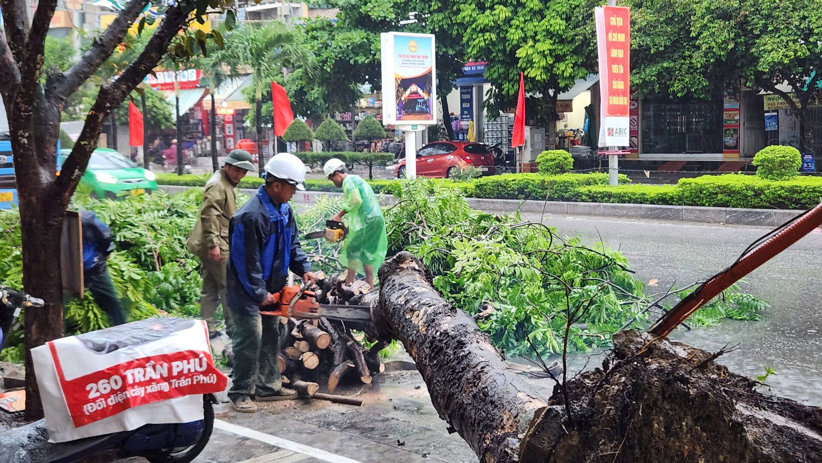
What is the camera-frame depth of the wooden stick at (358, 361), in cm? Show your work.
Edges: (349, 340), (369, 383)
Actual size across the view ≈ 35.5 cm
Size in pixels = √((369 - 349)² + (383 - 340)²) = 47 px
Focal length ≈ 730 px
Depth = focal length · actual size / size in pixels = 730 · 35.5 / 47 = 551.4 cm
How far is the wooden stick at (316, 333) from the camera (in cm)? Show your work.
Edges: (297, 326), (329, 345)
Actual size across the view ≈ 27.3 cm
Size in pixels = √((329 - 297)² + (345 - 326)²) = 37 px
Depth = focal length · actual size / size in pixels = 730 · 27.3 / 37 = 538.6 cm
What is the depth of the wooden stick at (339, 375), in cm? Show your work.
Edges: (351, 362), (327, 389)
Actual size across the view ≈ 26.0 cm
Size in pixels = √((351 - 327)² + (389 - 362)²) = 36 px
Depth = focal length · actual size / size in pixels = 730 · 26.0 / 36 = 527.2 cm
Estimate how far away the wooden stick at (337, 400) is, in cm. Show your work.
Edges: (311, 395), (362, 402)
Actual size across the view ≈ 35.3 cm
Size in pixels = √((362 - 311)² + (402 - 395)²) = 51 px
Depth = focal length · actual size / size in pixels = 730 · 35.3 / 51 = 505.3 cm
